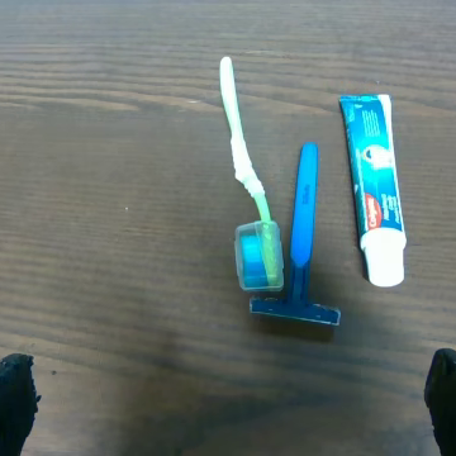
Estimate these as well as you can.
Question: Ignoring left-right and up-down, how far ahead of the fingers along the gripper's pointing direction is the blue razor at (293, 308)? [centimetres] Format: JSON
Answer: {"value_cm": 8.8}

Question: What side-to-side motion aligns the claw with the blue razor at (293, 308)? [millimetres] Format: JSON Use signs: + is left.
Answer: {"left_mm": -34}

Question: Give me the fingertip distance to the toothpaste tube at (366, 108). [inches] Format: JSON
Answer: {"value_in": 8.4}

